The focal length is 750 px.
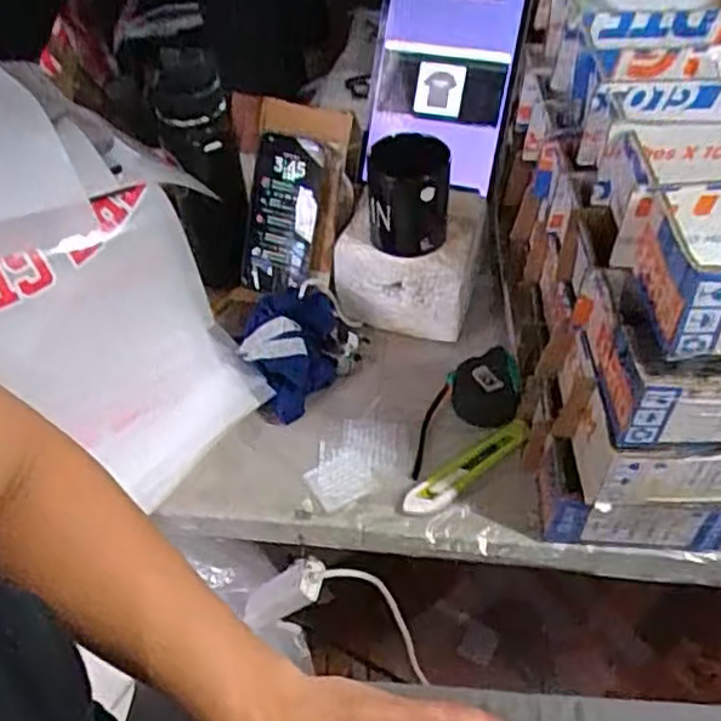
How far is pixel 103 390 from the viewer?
0.74 m

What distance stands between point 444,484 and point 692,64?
0.44 metres

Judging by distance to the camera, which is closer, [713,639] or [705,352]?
[705,352]

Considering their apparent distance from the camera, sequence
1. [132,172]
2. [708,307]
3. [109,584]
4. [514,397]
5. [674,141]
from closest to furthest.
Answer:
[109,584] → [708,307] → [674,141] → [132,172] → [514,397]

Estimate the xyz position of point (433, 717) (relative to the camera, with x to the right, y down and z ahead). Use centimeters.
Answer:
(4.3, 20.9, 43.7)

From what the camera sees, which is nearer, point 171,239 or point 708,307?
point 708,307

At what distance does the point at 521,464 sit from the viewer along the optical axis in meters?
0.73

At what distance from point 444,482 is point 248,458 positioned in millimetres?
201

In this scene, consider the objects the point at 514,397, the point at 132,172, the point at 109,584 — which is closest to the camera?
the point at 109,584

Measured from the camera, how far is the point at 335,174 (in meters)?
0.81

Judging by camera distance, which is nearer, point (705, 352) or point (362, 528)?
point (705, 352)

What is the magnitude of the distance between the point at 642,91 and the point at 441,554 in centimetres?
44.6

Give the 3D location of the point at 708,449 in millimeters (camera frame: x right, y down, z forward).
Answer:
(263, 67, 565)

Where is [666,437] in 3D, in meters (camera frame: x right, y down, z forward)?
(0.227, 0.057, 0.553)

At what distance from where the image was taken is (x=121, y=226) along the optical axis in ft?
2.28

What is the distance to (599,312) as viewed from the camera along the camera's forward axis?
584mm

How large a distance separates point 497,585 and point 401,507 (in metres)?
0.81

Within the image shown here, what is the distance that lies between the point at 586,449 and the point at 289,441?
11.94 inches

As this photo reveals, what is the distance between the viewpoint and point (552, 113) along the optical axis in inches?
31.08

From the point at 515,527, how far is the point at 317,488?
195mm

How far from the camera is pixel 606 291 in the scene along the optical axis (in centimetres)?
57.3

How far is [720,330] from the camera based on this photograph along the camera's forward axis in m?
0.48

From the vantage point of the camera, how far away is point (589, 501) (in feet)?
2.03
